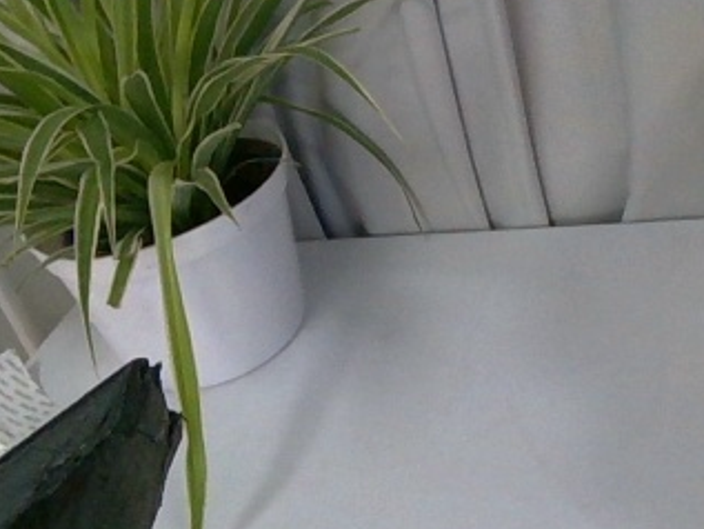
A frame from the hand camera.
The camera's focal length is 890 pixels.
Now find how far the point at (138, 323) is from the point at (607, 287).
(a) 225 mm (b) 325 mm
(b) 325 mm
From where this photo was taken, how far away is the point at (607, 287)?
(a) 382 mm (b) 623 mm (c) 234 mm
(b) 623 mm
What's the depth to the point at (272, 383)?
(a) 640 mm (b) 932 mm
(a) 640 mm
